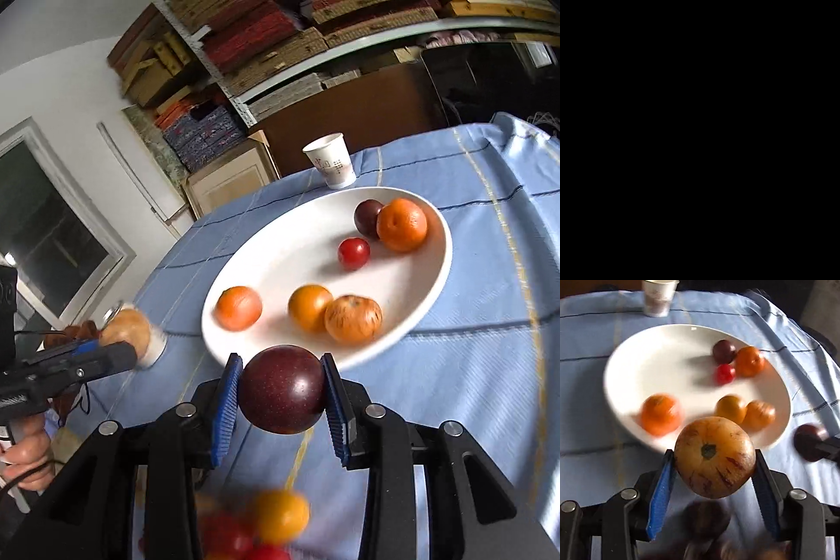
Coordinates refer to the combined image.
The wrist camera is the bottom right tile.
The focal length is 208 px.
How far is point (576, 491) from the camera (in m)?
0.17
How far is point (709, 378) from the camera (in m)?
0.32
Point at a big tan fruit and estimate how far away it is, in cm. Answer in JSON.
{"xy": [715, 457], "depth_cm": 10.2}
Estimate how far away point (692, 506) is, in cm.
17.8
